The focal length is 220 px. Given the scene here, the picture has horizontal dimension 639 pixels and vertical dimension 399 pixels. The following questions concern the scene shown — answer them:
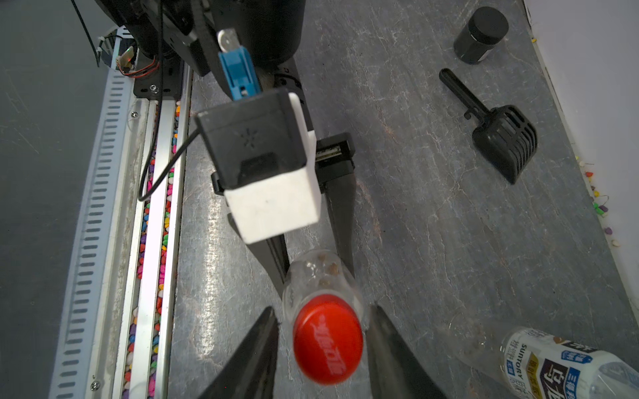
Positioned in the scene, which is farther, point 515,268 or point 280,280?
point 515,268

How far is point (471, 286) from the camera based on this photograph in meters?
0.345

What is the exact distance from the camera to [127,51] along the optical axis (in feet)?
1.229

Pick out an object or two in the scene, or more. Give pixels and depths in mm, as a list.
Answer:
- red cap (327, 338): 91 mm

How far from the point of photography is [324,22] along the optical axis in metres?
0.452

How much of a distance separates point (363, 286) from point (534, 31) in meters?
0.655

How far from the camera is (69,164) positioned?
0.338 m

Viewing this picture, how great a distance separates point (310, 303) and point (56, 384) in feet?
1.307

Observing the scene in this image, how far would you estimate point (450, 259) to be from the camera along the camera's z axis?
1.156 ft

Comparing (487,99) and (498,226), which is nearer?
(498,226)

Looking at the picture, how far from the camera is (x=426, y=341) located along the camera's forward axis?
32.0 cm

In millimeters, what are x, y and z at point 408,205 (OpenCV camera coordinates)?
(143, 17, 369)

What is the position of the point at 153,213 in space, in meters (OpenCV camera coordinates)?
(-0.250, 0.028, 0.334)

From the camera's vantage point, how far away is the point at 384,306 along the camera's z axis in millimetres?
327

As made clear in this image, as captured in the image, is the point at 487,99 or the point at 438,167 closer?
the point at 438,167

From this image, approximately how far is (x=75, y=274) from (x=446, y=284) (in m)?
0.528

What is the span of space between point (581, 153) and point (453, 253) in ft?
1.124

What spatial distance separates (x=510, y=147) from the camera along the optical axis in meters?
0.377
